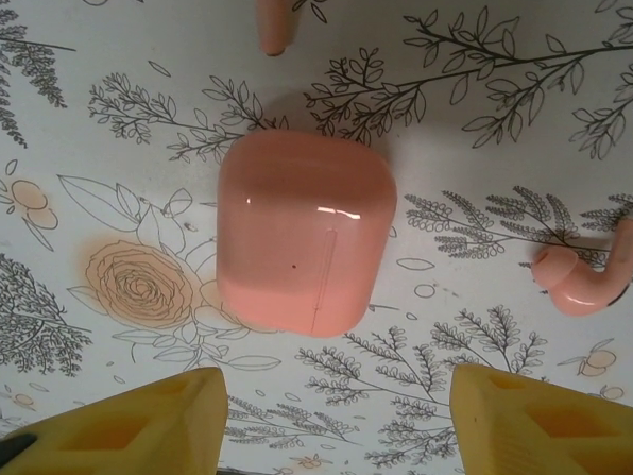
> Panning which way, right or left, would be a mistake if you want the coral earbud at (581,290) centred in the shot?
Left
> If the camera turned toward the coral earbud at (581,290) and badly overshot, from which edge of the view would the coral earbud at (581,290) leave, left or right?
Left
